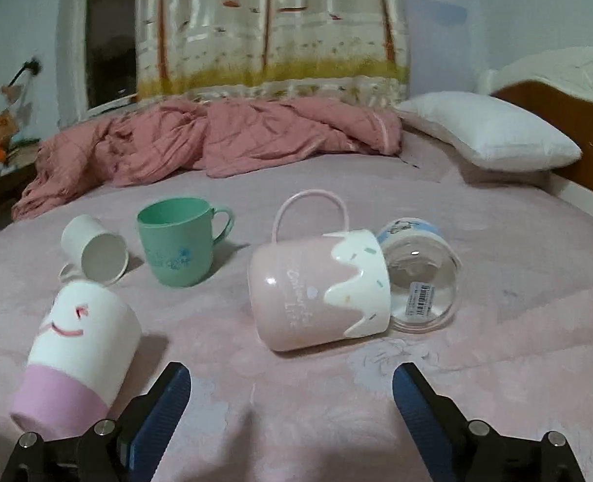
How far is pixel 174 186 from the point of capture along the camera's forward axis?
93.0 centimetres

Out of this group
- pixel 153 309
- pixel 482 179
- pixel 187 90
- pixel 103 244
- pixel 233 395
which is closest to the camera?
pixel 233 395

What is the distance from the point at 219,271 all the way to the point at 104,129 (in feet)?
3.969

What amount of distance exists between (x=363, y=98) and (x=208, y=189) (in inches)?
38.99

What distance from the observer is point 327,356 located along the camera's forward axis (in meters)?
0.238

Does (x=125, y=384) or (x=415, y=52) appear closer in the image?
(x=125, y=384)

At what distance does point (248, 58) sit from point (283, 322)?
152.4 cm

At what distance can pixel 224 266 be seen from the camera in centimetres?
41.3

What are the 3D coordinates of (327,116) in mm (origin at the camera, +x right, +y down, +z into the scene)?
(138, -561, 1260)

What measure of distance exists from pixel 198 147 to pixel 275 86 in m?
0.540

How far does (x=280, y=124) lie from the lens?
1.214 meters

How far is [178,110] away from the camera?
3.976 ft

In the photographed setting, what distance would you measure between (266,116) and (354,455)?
1289 mm

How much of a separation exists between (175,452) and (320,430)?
100 millimetres

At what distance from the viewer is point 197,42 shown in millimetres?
1219

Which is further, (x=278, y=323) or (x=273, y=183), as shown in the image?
(x=273, y=183)

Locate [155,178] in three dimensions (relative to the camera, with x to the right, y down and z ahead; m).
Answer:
(-0.561, -0.267, 1.097)

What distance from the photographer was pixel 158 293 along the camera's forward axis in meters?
0.356

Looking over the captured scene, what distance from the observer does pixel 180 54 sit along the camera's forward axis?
1.256m

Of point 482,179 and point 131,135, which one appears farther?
point 131,135

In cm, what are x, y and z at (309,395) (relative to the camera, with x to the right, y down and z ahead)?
(1.0, 11.2, 19.8)

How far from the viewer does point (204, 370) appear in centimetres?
22.9

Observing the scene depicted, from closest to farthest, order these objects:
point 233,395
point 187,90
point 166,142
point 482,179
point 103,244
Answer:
point 233,395 < point 103,244 < point 482,179 < point 166,142 < point 187,90
